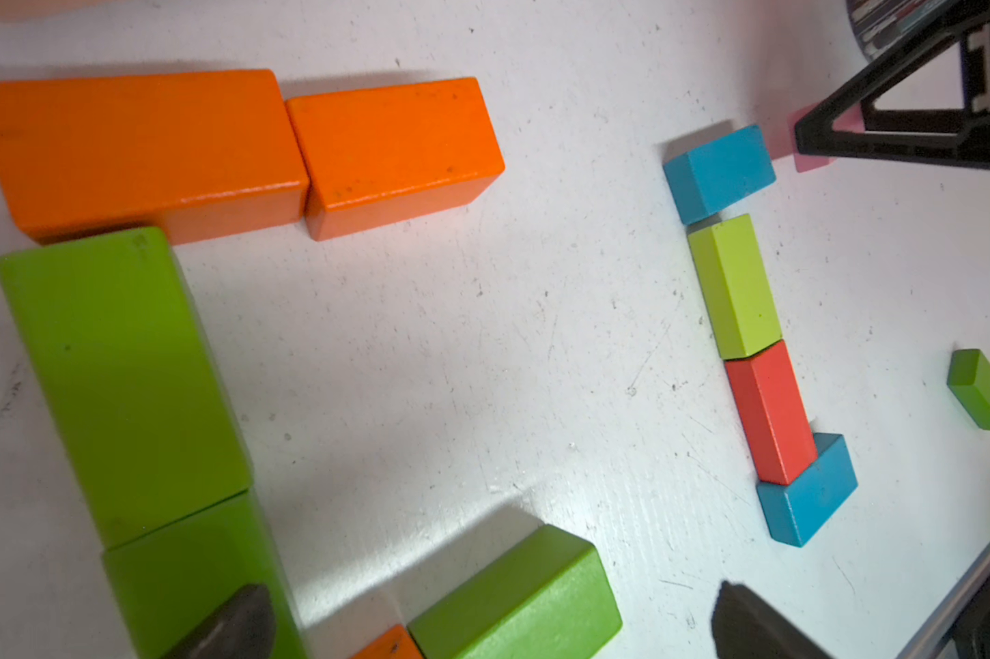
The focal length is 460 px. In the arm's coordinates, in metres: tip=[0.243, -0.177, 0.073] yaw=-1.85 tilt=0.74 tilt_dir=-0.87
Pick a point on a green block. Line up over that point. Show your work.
Green block: at (515, 630)
Going straight down, the gripper lands at: (404, 542)
Offset right in the picture ≈ 0.025 m
Offset up in the picture ≈ -0.020 m
Picture right, in the arm's axes = (cos(yaw), sin(yaw)) = (cos(-1.85), sin(-1.85)) = (-0.276, -0.961)
Picture up, in the arm's axes = (-sin(yaw), cos(yaw)) = (0.961, -0.276)
Move = offset right · picture right + offset up · picture up = 0.025 · (-0.276, -0.961) + (-0.020) · (0.961, -0.276) = (-0.026, -0.019) m
Target = tip + move = (0.243, -0.177) + (-0.026, -0.019) = (0.217, -0.196) m
Length of the move = √((-0.026)² + (-0.019)²) = 0.032 m
Lined up already (within 0.02 m)? 0.032 ≥ 0.02, so no
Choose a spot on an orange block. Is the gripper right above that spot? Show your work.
Orange block: at (174, 153)
Going straight down, the gripper lands at: (404, 542)
Offset right in the picture ≈ -0.064 m
Offset up in the picture ≈ 0.093 m
Picture right, in the arm's axes = (cos(yaw), sin(yaw)) = (cos(-1.85), sin(-1.85)) = (-0.276, -0.961)
Picture up, in the arm's axes = (-sin(yaw), cos(yaw)) = (0.961, -0.276)
Move = offset right · picture right + offset up · picture up = -0.064 · (-0.276, -0.961) + 0.093 · (0.961, -0.276) = (0.107, 0.036) m
Target = tip + move = (0.243, -0.177) + (0.107, 0.036) = (0.350, -0.141) m
Length of the move = √(0.107² + 0.036²) = 0.113 m
Lined up (within 0.02 m)? 0.113 ≥ 0.02, so no
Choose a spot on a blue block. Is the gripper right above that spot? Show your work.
Blue block: at (720, 173)
Going straight down, the gripper lands at: (404, 542)
Offset right in the picture ≈ 0.140 m
Offset up in the picture ≈ 0.139 m
Picture right, in the arm's axes = (cos(yaw), sin(yaw)) = (cos(-1.85), sin(-1.85)) = (-0.276, -0.961)
Picture up, in the arm's axes = (-sin(yaw), cos(yaw)) = (0.961, -0.276)
Move = offset right · picture right + offset up · picture up = 0.140 · (-0.276, -0.961) + 0.139 · (0.961, -0.276) = (0.095, -0.173) m
Target = tip + move = (0.243, -0.177) + (0.095, -0.173) = (0.338, -0.350) m
Length of the move = √(0.095² + (-0.173)²) = 0.197 m
Lined up (within 0.02 m)? 0.197 ≥ 0.02, so no
